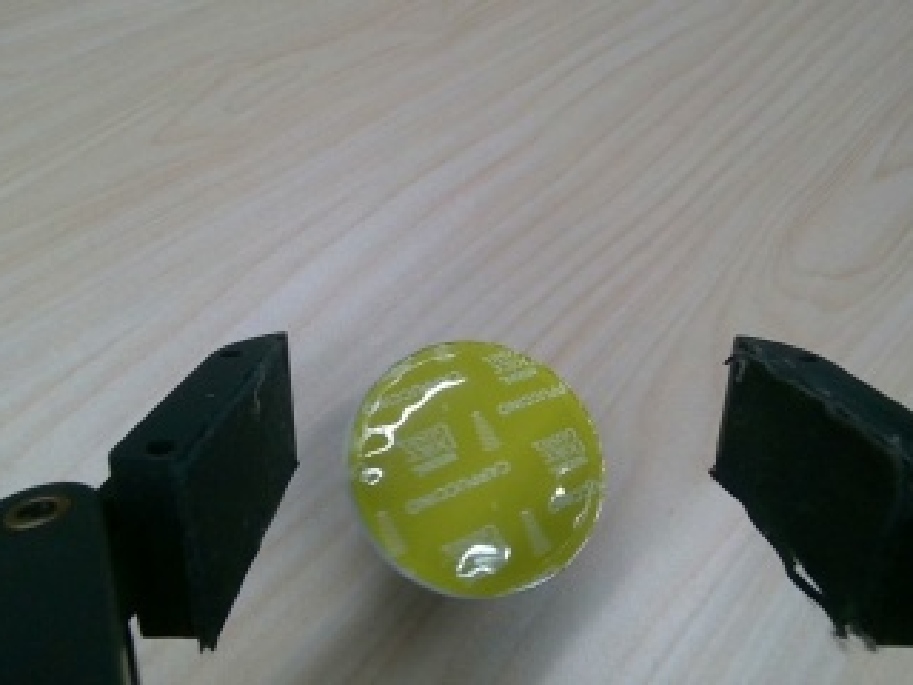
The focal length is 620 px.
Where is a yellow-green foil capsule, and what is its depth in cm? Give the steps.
Position in the image: (472, 466)
Edge pixels: (365, 524), (585, 415)
Span in pixels = sqrt((585 - 365)^2 + (524 - 415)^2) = 246 px
Physical span: about 4.9 cm
Depth = focal length * physical span / span in pixels = 620 * 4.9 / 246 = 12.3 cm
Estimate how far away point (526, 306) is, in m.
0.185
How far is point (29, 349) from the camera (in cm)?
15.8
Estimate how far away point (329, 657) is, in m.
0.134
